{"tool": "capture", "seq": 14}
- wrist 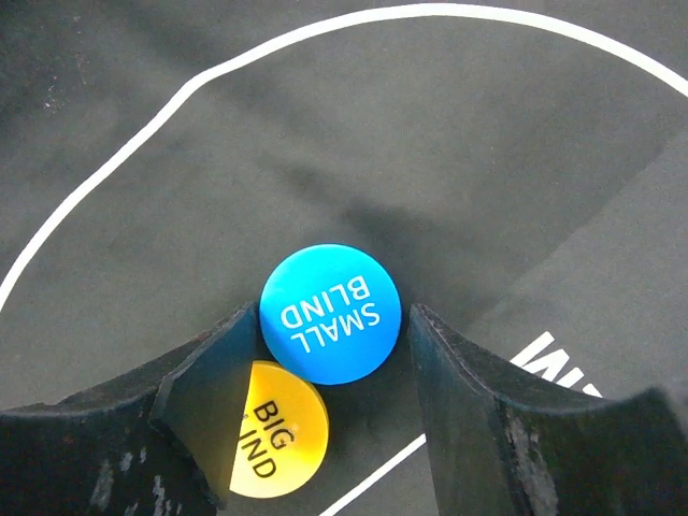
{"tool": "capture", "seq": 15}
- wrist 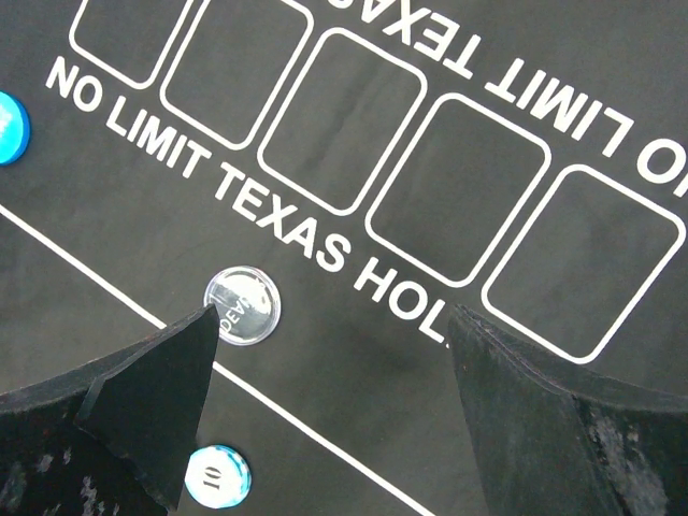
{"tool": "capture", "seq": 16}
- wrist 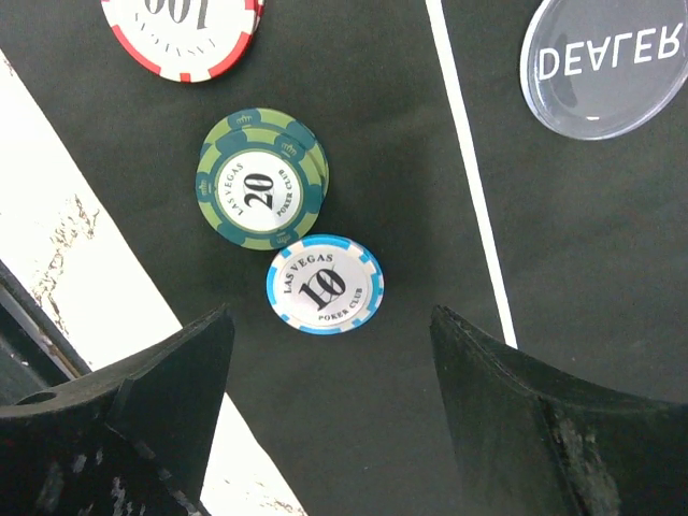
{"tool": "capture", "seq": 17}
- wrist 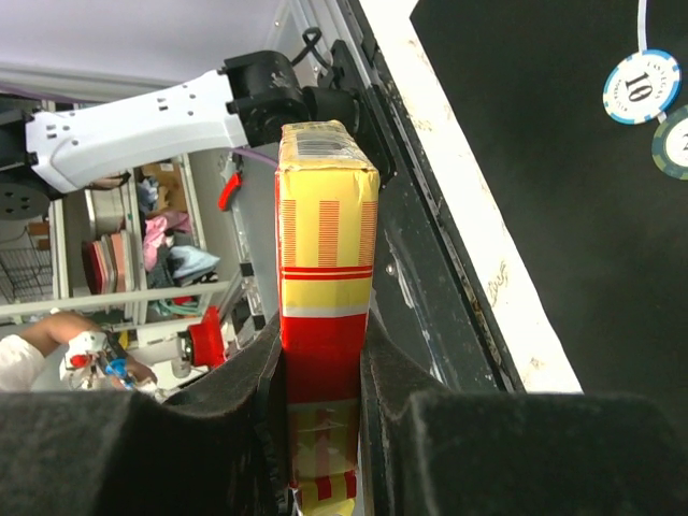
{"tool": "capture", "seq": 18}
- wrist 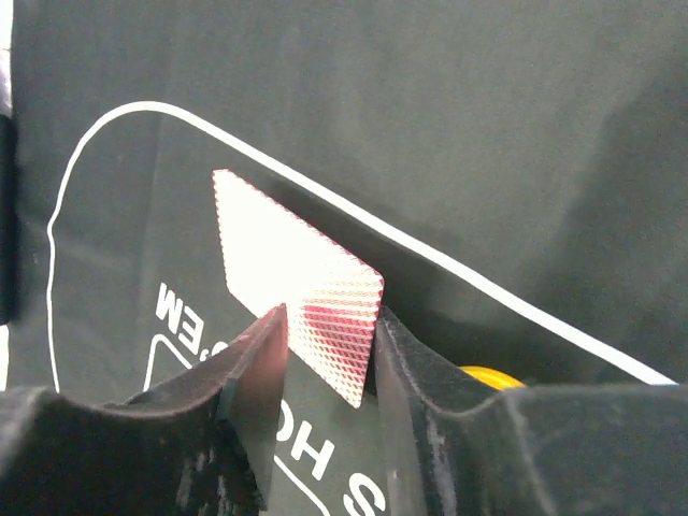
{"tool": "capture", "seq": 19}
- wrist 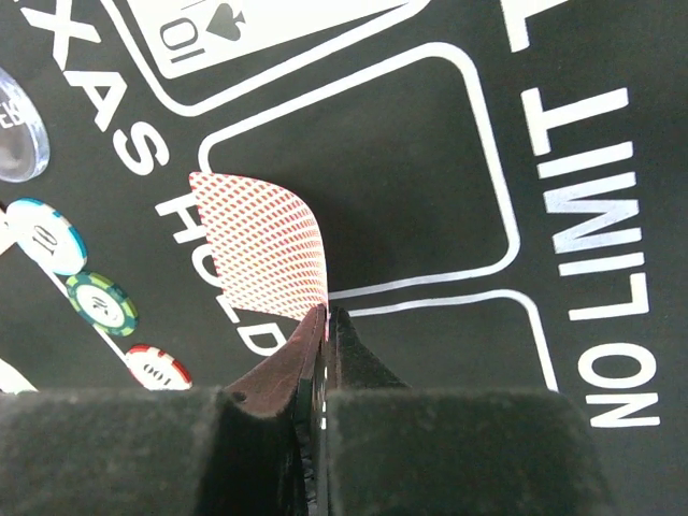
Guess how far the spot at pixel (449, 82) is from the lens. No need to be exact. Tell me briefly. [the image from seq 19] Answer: About 11 centimetres.
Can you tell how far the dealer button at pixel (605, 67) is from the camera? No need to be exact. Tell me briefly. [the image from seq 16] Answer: 12 centimetres or so.
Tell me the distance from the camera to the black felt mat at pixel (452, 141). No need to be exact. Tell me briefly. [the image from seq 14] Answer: Estimated at 15 centimetres.
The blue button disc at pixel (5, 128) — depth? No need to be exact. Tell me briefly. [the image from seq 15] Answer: Maybe 29 centimetres.
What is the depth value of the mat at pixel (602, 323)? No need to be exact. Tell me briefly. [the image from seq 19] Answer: Estimated at 13 centimetres.
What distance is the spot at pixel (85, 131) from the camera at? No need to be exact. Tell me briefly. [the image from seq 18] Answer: 27 centimetres.
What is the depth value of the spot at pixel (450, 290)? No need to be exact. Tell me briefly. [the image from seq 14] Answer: 15 centimetres from the camera.
